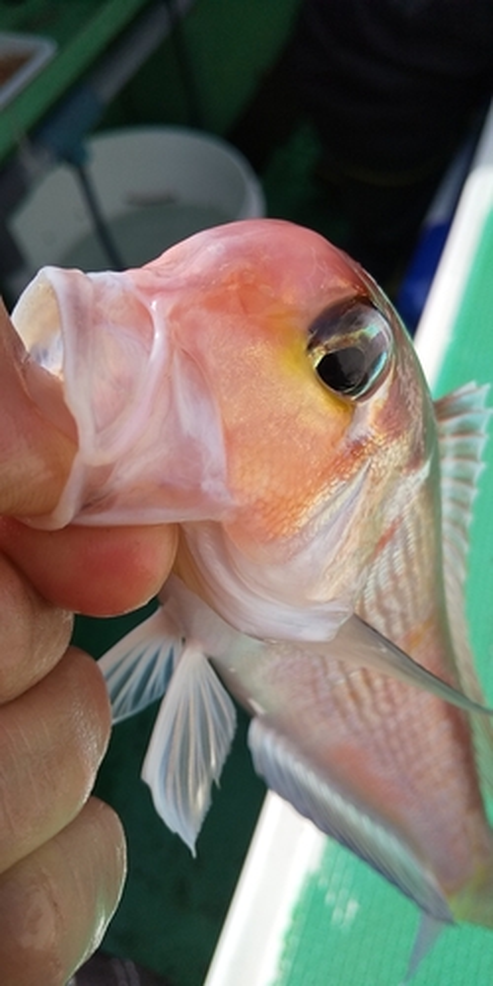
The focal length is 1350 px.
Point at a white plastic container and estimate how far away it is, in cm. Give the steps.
Pixel: (137, 198)
Edges: (12, 233), (249, 166)
Span in the image = √((249 − 12)² + (233 − 166)²) = 246 px
True span ≈ 27.0 cm
Distance = focal length × true span ÷ span in the image = 1350 × 27.0 ÷ 246 = 148.2 cm
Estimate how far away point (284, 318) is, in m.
0.45
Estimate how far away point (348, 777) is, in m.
0.62
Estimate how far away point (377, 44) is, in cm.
135.1
